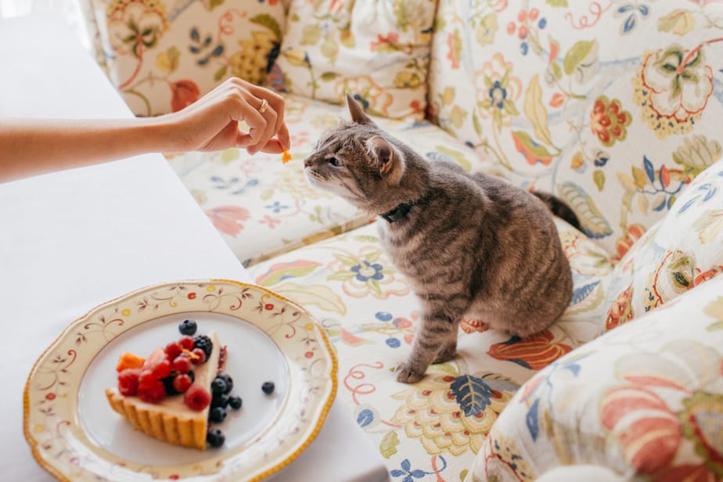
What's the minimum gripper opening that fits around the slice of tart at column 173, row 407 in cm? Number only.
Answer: 9.0
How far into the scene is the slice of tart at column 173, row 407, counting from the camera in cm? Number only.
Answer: 72.8
